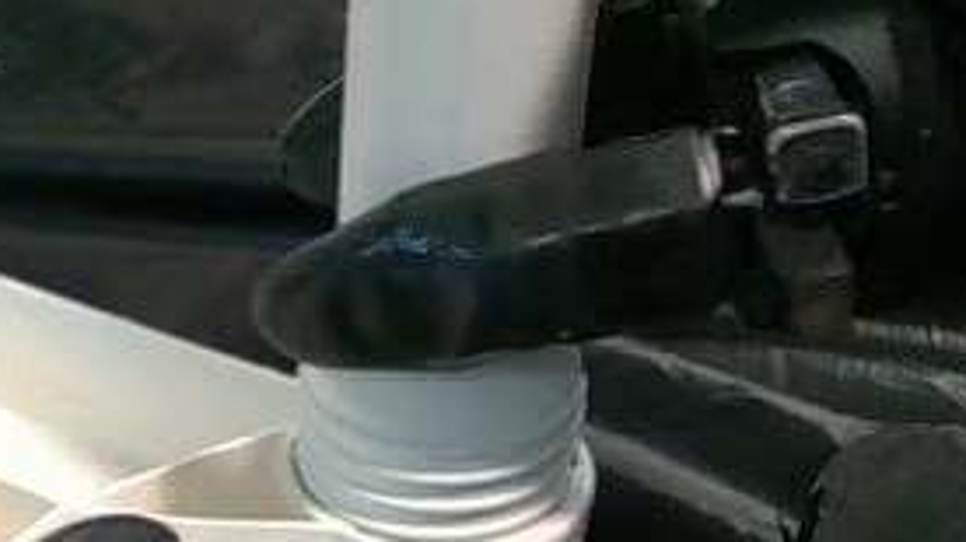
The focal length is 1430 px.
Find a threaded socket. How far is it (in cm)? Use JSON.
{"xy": [442, 466], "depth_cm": 21.4}
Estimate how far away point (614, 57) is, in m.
0.216
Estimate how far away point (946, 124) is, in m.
0.195
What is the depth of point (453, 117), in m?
0.195
